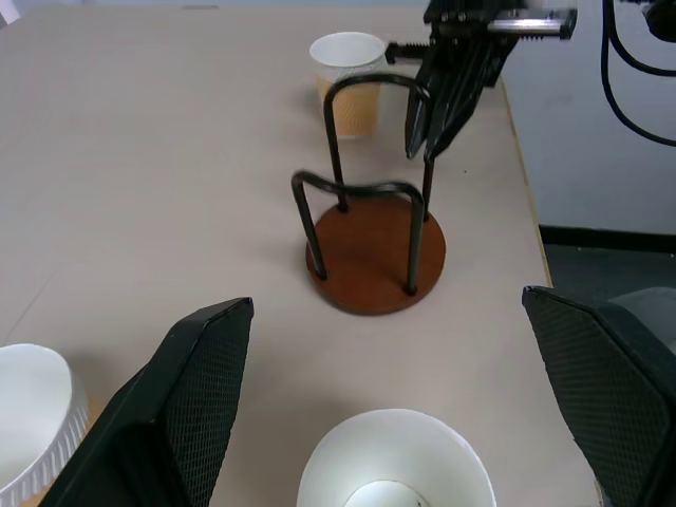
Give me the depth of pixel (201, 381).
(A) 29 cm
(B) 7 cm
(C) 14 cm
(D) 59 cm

B

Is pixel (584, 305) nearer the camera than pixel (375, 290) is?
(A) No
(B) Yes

B

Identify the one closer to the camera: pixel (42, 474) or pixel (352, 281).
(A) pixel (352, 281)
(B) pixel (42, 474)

B

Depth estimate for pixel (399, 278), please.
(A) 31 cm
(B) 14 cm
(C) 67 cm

A

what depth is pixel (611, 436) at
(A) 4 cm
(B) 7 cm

B

